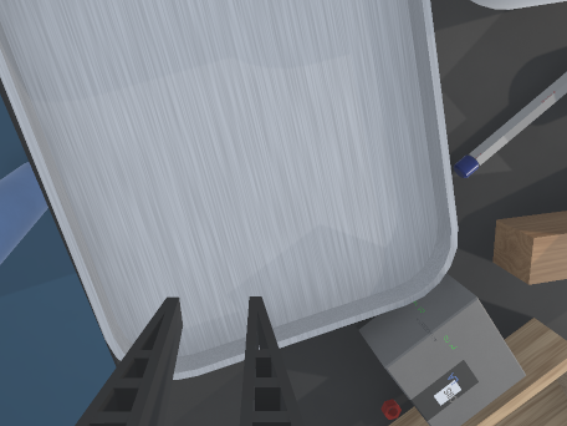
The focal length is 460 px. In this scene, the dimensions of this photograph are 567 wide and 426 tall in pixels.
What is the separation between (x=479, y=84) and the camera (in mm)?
238

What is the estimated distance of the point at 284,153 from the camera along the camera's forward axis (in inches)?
8.75

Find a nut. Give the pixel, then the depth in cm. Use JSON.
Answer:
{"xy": [393, 411], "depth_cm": 29.1}

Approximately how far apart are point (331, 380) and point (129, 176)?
6.49 inches

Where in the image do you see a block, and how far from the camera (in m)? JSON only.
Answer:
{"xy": [562, 244], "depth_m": 0.246}

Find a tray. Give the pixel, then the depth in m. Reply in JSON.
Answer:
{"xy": [224, 97], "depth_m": 0.207}

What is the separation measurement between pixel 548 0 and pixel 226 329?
0.708 feet

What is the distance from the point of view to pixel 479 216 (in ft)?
0.865

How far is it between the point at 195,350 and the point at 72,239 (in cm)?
8.9

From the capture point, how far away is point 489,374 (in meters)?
0.249

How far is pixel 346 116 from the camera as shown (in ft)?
0.734

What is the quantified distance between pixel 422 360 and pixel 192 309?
0.118 m

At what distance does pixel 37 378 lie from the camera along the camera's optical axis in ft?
3.332

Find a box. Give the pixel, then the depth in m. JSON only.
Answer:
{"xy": [444, 354], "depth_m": 0.238}

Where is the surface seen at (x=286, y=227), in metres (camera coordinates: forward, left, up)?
(0.235, -0.001, -0.007)

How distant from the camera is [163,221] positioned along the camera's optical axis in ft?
0.719

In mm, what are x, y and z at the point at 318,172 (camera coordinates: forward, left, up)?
(230, -18, 20)

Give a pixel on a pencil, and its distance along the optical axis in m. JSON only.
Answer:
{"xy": [525, 117], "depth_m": 0.240}

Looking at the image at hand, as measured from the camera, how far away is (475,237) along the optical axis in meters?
0.268
